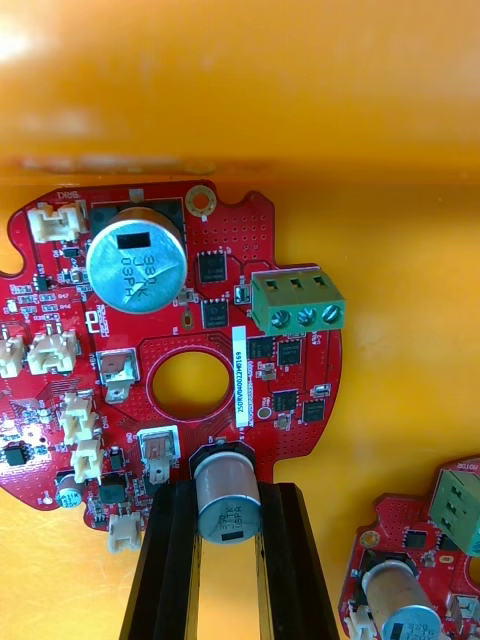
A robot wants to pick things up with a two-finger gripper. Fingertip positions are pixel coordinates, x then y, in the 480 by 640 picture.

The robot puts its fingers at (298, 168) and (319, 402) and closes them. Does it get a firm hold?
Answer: Yes

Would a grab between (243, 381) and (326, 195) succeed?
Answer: Yes

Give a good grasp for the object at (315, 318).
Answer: [[293, 226], [295, 362]]

